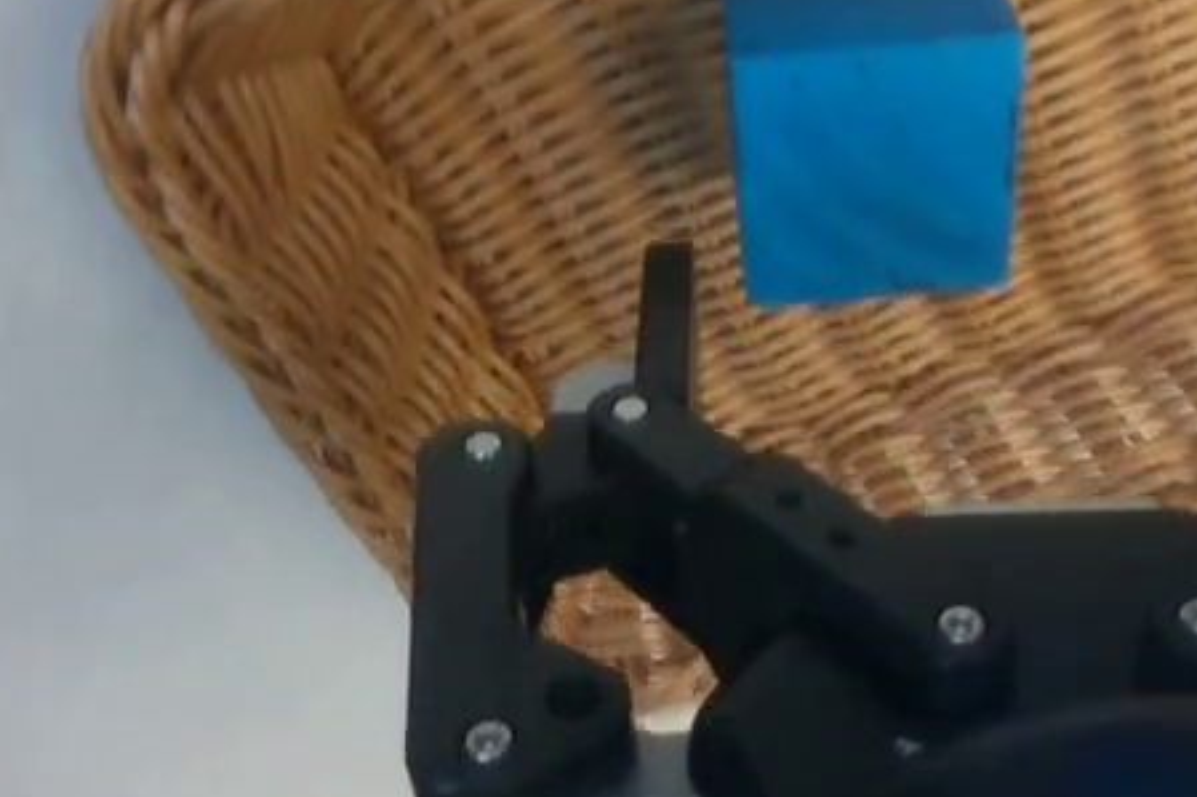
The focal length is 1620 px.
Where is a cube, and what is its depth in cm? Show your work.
Position in the image: (875, 121)
Endpoints: (732, 131), (1022, 110)
Size in pixels = sqrt((1022 - 732)**2 + (131 - 110)**2) = 291 px
True size ~ 5.0 cm
Distance from the camera = focal length * true size / size in pixels = 1620 * 5.0 / 291 = 27.8 cm
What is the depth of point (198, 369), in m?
0.38
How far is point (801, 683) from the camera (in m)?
0.14
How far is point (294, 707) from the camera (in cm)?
45.3
